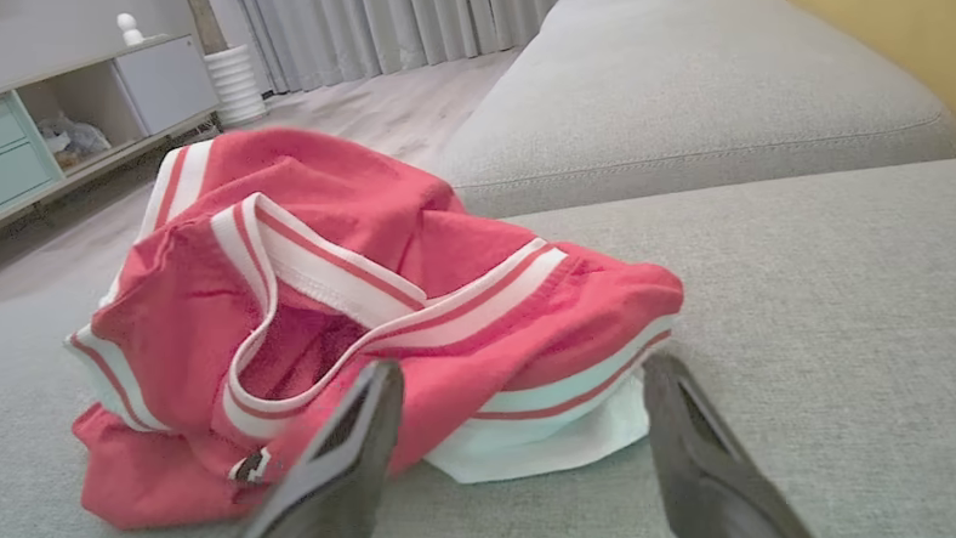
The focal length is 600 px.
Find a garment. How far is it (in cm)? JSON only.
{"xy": [312, 266], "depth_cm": 19.5}
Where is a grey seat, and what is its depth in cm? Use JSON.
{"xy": [684, 88], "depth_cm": 63.5}
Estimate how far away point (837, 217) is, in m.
0.312
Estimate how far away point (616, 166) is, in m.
0.578
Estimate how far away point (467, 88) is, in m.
2.686
